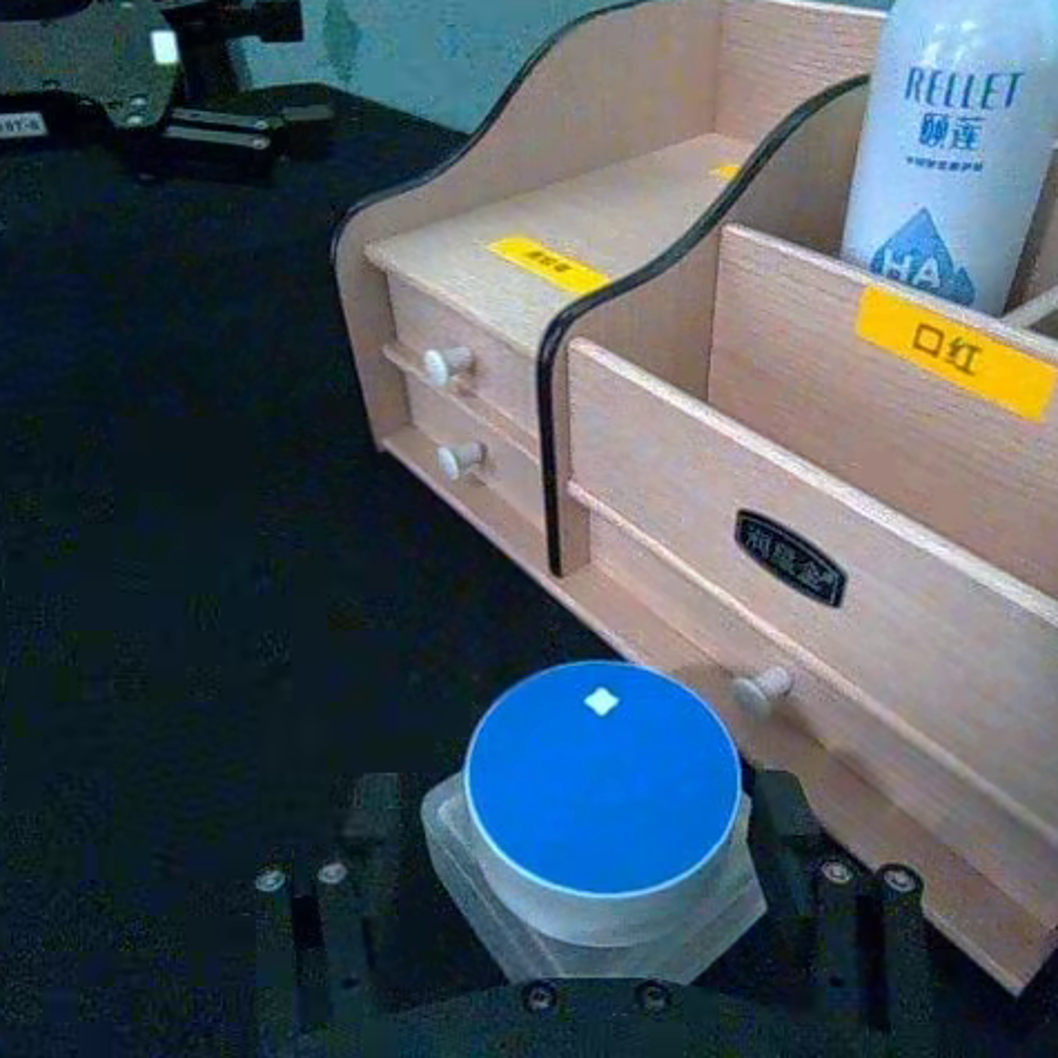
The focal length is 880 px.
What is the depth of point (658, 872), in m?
0.15
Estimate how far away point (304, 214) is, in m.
0.55
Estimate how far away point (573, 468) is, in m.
0.26
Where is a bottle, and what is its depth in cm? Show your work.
Location: (978, 65)
Opposite edges: (869, 103), (1049, 154)
Size in pixels = √((1049 - 869)² + (154 - 103)²) = 187 px
Real size ≈ 4.2 cm
Depth = focal length × real size / size in pixels = 880 × 4.2 / 187 = 19.8 cm
